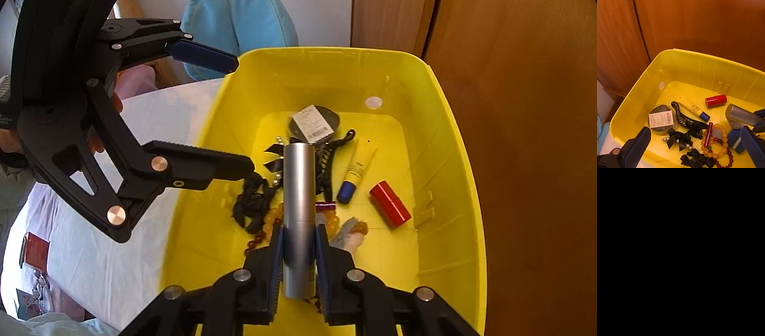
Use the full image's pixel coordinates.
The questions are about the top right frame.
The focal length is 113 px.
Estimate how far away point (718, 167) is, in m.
0.210
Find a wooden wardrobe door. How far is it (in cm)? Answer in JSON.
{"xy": [714, 22], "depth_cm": 23.5}
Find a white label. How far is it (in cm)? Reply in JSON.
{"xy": [662, 119], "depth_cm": 25.4}
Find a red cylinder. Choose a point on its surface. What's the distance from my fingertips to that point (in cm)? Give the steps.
Where the fingertips would meet: pixel (695, 125), depth ~ 13.1 cm
Red cylinder: pixel (716, 100), depth ~ 28.2 cm
Ahead = object depth - fingertip depth = 28.2 - 13.1 = 15.1 cm
Right of the fingertips ~ 5.3 cm
Down from the fingertips ~ -2.4 cm
Straight-line distance = sqrt(ahead**2 + right**2 + down**2) = sqrt(15.1**2 + 5.3**2 + (-2.4)**2) = 16.2 cm
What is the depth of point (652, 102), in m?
0.279
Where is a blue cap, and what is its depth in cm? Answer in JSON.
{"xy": [705, 117], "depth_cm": 26.5}
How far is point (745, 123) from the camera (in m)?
0.130
